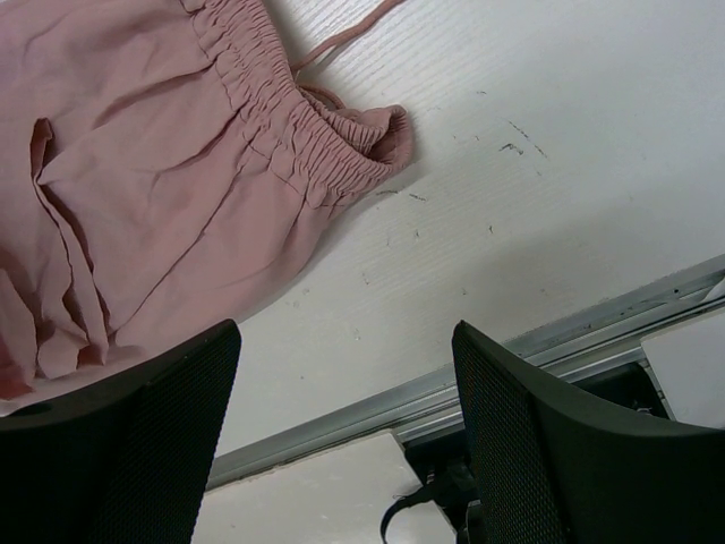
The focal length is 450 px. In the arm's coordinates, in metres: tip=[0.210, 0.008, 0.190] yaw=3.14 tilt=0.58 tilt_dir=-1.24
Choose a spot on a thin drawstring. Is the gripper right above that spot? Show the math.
Thin drawstring: at (341, 37)
Spot straight below the gripper: (409, 218)
Error right in the image ≈ -0.046 m
Error up in the image ≈ 0.116 m
Image right, in the arm's axes = (cos(yaw), sin(yaw)) = (cos(3.14), sin(3.14)) = (-1.000, 0.002)
Image up, in the arm's axes = (-sin(yaw), cos(yaw)) = (-0.002, -1.000)
Move = error right * image right + error up * image up = -0.046 * (-1.000, 0.002) + 0.116 * (-0.002, -1.000) = (0.046, -0.116) m
Target = tip + move = (0.210, 0.008) + (0.046, -0.116) = (0.256, -0.108) m
Length of the move = sqrt(0.046^2 + (-0.116)^2) = 0.125 m
Lined up (within 0.02 m)? 0.125 >= 0.02, so no
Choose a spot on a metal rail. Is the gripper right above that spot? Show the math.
Metal rail: at (374, 418)
Spot straight below the gripper: (409, 218)
Error right in the image ≈ -0.025 m
Error up in the image ≈ -0.182 m
Image right, in the arm's axes = (cos(yaw), sin(yaw)) = (cos(3.14), sin(3.14)) = (-1.000, 0.002)
Image up, in the arm's axes = (-sin(yaw), cos(yaw)) = (-0.002, -1.000)
Move = error right * image right + error up * image up = -0.025 * (-1.000, 0.002) + (-0.182) * (-0.002, -1.000) = (0.025, 0.182) m
Target = tip + move = (0.210, 0.008) + (0.025, 0.182) = (0.235, 0.190) m
Length of the move = sqrt(0.025^2 + 0.182^2) = 0.184 m
Lined up (within 0.02 m)? 0.184 >= 0.02, so no
